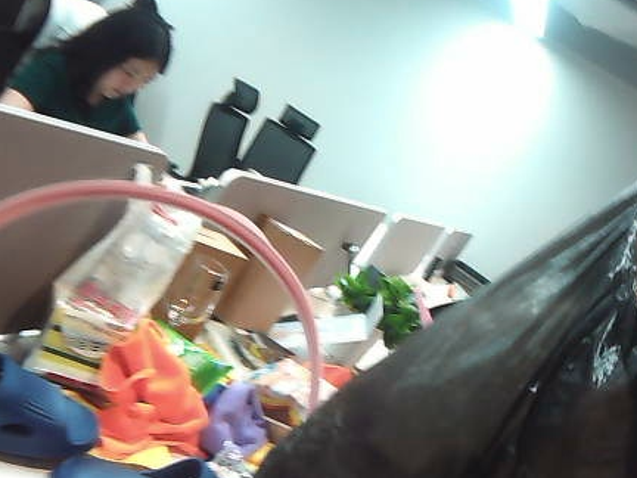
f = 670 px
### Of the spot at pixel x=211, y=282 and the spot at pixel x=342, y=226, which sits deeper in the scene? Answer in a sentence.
The farther one is the spot at pixel x=342, y=226.

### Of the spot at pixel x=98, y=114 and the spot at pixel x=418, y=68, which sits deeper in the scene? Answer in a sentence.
The farther one is the spot at pixel x=418, y=68.

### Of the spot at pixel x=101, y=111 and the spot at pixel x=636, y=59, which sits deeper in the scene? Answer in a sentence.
The farther one is the spot at pixel x=636, y=59.

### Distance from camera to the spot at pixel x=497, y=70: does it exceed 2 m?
Yes

